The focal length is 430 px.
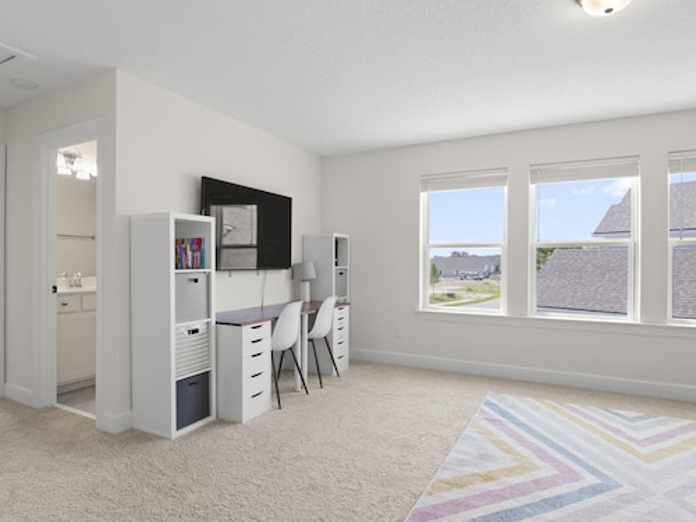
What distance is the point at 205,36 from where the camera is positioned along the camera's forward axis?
2.54 metres

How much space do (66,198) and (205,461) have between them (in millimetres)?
3833

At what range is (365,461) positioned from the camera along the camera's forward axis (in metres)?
2.61

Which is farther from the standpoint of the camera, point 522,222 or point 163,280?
point 522,222

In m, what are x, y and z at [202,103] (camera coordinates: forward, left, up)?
(3.62, 1.25, 1.35)

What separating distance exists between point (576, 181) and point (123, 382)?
177 inches

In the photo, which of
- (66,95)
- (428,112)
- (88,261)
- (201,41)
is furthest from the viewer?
(88,261)

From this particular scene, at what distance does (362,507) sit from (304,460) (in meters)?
0.59

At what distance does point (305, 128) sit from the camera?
4.37m

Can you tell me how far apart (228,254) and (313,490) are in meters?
2.22

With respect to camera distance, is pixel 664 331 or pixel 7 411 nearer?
pixel 7 411

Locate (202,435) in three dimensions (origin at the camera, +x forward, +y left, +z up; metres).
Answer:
(2.92, 1.03, -1.22)

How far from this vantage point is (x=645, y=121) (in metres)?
4.16

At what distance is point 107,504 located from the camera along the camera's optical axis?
2.05 m

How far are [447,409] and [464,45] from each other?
105 inches

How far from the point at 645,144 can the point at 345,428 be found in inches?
146

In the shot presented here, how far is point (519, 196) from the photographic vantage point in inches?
182

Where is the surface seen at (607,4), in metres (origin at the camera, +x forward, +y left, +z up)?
(2.19, -1.24, 1.23)

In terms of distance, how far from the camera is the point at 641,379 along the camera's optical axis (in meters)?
4.15

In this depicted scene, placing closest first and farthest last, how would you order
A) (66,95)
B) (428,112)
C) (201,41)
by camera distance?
(201,41) < (66,95) < (428,112)

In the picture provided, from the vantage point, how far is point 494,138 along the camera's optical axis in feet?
15.4

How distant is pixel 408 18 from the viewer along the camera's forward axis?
95.3 inches

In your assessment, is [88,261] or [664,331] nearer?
[664,331]
